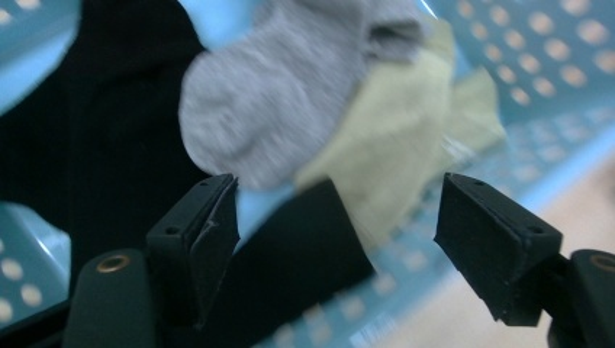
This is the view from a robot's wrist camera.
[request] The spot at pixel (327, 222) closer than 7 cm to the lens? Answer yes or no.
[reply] No
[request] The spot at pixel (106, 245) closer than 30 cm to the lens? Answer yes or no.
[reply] Yes
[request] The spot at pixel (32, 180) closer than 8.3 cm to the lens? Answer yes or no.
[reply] No
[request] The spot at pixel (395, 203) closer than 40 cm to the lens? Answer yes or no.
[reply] Yes
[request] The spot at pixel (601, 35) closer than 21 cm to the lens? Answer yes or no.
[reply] Yes
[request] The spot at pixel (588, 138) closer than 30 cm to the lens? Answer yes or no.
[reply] Yes
